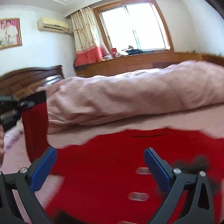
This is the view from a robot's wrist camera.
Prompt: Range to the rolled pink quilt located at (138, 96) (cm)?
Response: About 38.7 cm

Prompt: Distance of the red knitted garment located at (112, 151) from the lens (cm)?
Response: About 30.5 cm

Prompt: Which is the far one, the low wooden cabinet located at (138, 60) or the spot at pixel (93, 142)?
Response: The low wooden cabinet located at (138, 60)

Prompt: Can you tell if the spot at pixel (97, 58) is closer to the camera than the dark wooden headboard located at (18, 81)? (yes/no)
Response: No

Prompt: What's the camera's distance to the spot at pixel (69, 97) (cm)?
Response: About 49.2 cm

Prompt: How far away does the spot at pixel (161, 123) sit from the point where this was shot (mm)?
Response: About 377 mm

